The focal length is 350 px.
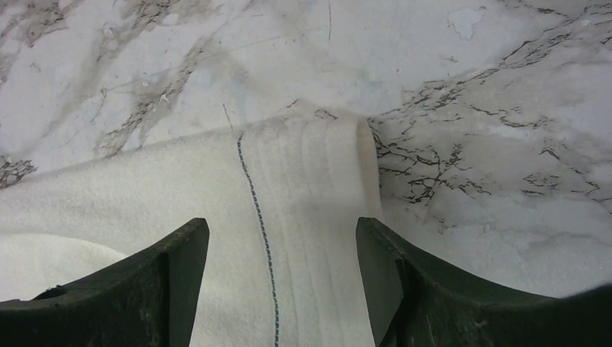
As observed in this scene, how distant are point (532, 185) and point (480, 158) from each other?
26 mm

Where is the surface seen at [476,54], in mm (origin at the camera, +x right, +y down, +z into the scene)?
(82, -57, 171)

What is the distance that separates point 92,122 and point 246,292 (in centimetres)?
17.5

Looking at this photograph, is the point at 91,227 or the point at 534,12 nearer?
the point at 534,12

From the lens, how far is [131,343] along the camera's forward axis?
7.7 centimetres

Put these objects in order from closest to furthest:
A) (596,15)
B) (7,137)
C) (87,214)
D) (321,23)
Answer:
(596,15) < (321,23) < (87,214) < (7,137)

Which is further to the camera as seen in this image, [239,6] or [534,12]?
[239,6]

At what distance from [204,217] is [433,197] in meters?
0.139

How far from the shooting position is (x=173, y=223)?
0.232 meters

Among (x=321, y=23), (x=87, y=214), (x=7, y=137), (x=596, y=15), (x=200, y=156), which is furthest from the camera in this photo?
(x=7, y=137)

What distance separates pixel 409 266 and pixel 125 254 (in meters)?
0.226

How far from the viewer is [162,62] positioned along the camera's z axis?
9.33 inches

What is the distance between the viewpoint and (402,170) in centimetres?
18.7

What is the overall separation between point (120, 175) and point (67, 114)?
0.262 ft

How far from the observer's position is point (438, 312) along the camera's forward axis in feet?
0.220

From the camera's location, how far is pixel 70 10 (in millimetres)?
264

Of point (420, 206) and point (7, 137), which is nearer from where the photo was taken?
point (420, 206)

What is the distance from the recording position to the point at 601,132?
0.156 m

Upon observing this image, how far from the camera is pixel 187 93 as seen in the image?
9.11 inches

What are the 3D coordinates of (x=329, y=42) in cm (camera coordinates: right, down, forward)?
(1.3, -7.2, 19.6)

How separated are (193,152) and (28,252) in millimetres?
205

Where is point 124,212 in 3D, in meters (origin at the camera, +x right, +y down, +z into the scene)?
(-0.127, 0.027, 0.242)

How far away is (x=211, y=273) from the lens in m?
0.225
